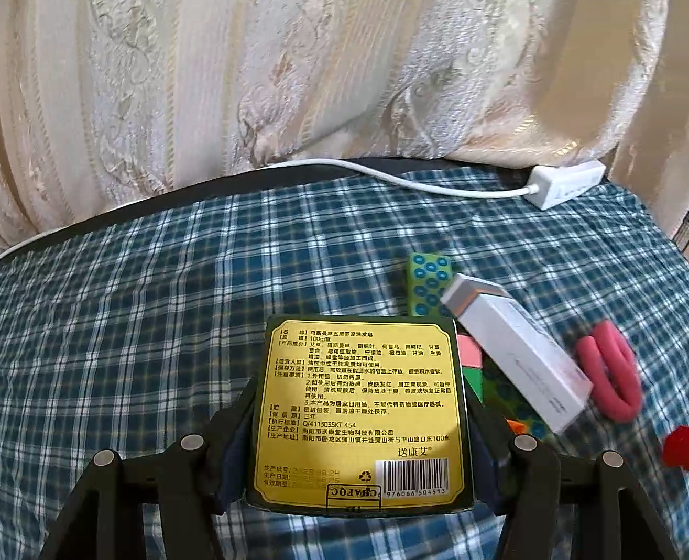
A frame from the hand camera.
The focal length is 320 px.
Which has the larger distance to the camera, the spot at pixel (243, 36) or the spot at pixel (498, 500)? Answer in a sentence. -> The spot at pixel (243, 36) is farther.
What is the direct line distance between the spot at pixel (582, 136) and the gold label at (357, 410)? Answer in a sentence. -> It comes to 373 millimeters.
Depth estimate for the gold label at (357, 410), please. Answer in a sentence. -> It's 87 millimeters away.
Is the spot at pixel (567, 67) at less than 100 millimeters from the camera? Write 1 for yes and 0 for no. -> 0
